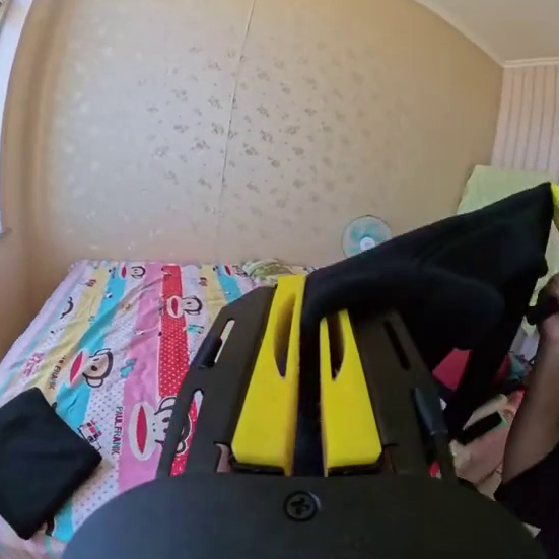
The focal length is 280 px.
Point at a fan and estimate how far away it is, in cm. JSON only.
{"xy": [359, 234], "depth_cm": 205.2}
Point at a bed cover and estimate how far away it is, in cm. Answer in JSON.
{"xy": [113, 346], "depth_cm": 93.6}
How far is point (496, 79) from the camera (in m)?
2.277
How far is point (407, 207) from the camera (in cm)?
246.1
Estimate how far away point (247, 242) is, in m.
2.028
